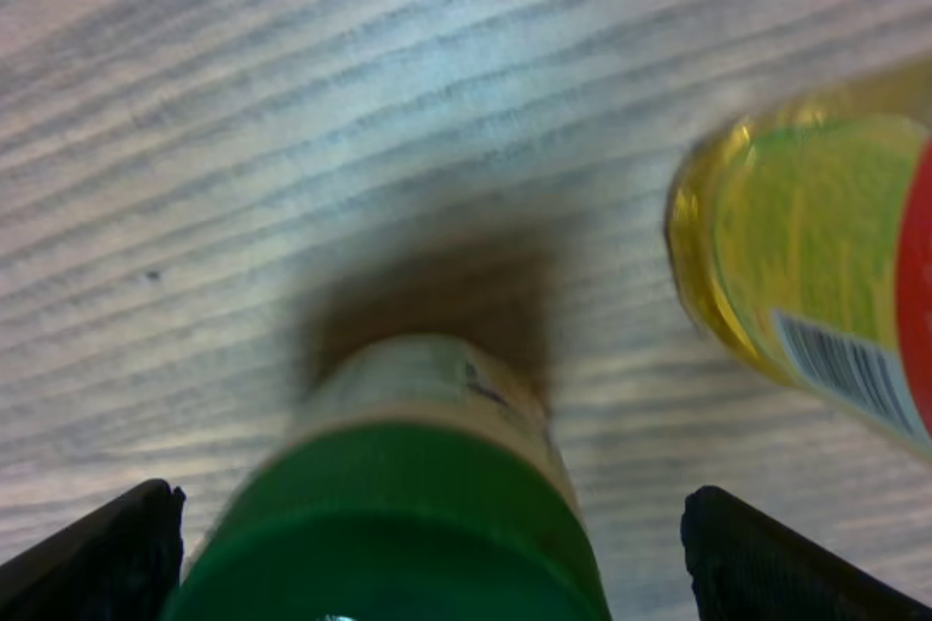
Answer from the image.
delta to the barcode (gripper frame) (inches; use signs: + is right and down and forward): [2.4, -1.1, 0.0]
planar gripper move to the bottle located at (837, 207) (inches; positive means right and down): [2.3, -2.0]
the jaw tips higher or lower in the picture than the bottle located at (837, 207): lower
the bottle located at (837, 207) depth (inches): 3.2
